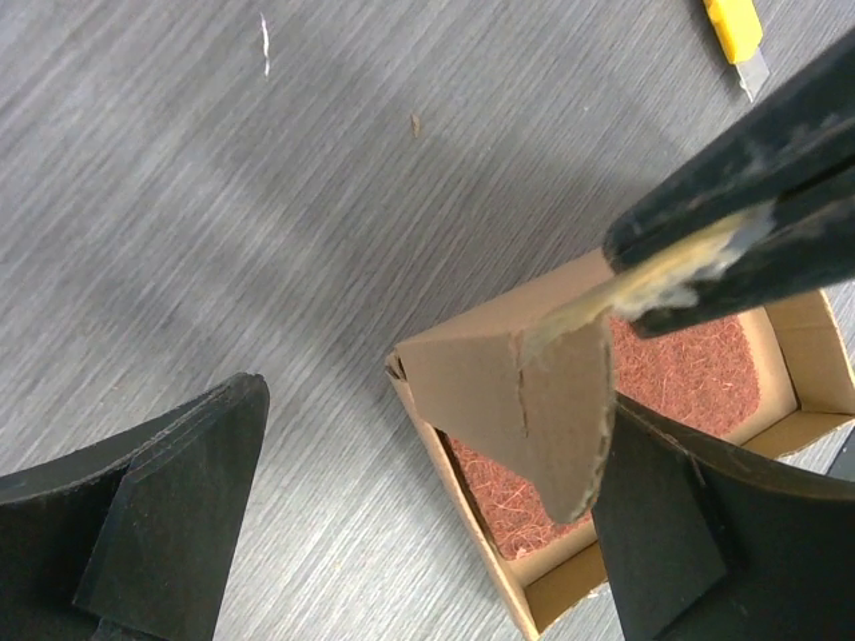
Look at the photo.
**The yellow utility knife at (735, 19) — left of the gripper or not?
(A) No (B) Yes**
A

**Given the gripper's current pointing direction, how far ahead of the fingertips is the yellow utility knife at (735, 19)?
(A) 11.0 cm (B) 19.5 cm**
B

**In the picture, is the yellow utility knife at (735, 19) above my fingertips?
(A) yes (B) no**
A

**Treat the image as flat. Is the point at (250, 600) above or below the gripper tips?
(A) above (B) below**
B

